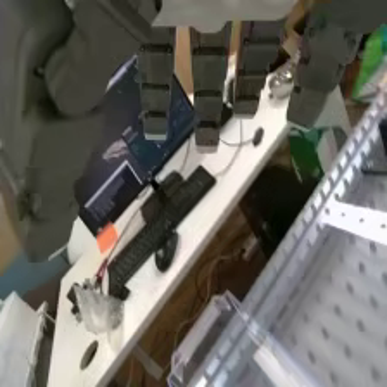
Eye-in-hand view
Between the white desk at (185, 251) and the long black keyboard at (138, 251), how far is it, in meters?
Approximately 0.219 m.

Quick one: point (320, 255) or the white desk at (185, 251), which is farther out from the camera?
The white desk at (185, 251).

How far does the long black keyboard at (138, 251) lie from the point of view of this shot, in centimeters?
Approximately 79.9 cm.

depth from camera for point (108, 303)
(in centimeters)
Approximately 65.3 cm.

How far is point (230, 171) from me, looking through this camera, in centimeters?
Approximately 77.1 cm.

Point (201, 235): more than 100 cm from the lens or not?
No.

